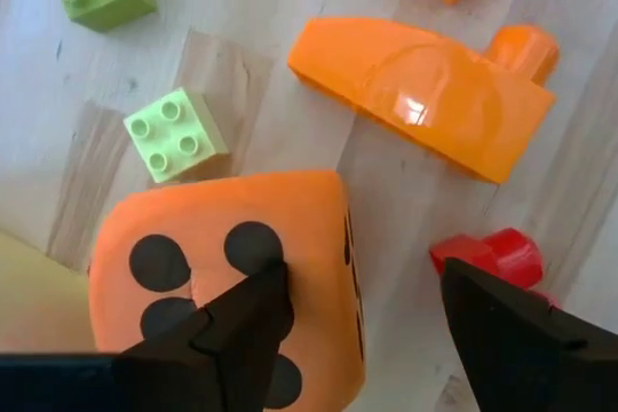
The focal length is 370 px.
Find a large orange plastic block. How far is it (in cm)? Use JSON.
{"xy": [425, 85], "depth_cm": 13.2}
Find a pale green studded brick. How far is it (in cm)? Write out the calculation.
Position in the image: (175, 135)
Edges: (138, 151), (210, 117)
Span in pixels = √((210 − 138)² + (151 − 117)²) = 80 px
Actual span ≈ 3.4 cm
Distance = focal length × actual span / span in pixels = 370 × 3.4 / 80 = 15.7 cm
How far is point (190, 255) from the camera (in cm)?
10.1
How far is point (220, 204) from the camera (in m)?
0.099
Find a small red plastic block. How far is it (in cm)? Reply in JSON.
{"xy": [498, 258], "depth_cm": 14.7}
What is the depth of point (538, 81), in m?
0.132
